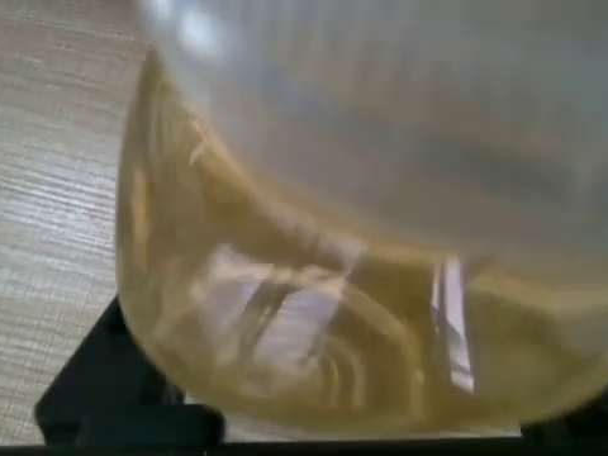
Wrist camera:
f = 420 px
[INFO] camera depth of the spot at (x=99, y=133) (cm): 21
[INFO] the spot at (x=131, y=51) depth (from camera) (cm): 22
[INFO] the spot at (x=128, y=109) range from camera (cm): 21
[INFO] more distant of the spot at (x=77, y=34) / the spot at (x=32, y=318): spot at (x=77, y=34)
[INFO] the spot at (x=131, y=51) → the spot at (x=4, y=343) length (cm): 16
